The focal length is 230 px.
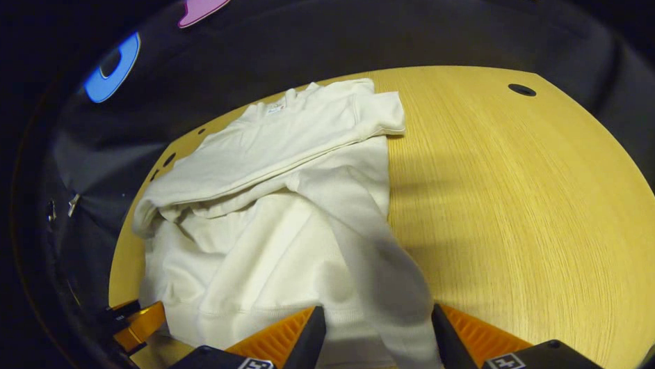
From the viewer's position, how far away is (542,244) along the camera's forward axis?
0.11 metres

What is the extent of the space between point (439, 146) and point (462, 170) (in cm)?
4.8

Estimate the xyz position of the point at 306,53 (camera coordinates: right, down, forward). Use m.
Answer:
(-0.058, -0.309, 0.391)

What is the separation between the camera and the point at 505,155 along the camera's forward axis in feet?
0.61

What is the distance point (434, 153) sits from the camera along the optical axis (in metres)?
0.22

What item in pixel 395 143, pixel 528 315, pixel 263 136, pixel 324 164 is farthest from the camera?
pixel 263 136

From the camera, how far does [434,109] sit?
10.99 inches

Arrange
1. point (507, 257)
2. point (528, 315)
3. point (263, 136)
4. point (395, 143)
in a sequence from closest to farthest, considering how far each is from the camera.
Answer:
point (528, 315), point (507, 257), point (395, 143), point (263, 136)

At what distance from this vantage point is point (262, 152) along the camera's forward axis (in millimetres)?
310

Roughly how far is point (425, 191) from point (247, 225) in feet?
0.57

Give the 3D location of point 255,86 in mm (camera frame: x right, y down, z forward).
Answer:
(-183, -270, 475)

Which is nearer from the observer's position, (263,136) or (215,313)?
(215,313)

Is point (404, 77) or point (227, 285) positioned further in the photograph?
point (404, 77)

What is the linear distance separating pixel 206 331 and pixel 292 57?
1.687ft

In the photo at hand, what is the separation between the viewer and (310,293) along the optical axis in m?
0.15

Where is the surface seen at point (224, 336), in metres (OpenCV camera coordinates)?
(-0.098, 0.137, 0.133)

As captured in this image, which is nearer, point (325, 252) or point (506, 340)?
point (506, 340)

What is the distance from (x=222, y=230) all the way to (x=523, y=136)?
1.286 feet

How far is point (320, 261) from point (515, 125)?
1.000 feet

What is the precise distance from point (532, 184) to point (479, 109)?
16.2cm

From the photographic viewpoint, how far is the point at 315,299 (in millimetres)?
143

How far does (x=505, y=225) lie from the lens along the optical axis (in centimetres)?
14.0

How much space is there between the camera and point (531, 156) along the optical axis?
0.17 meters
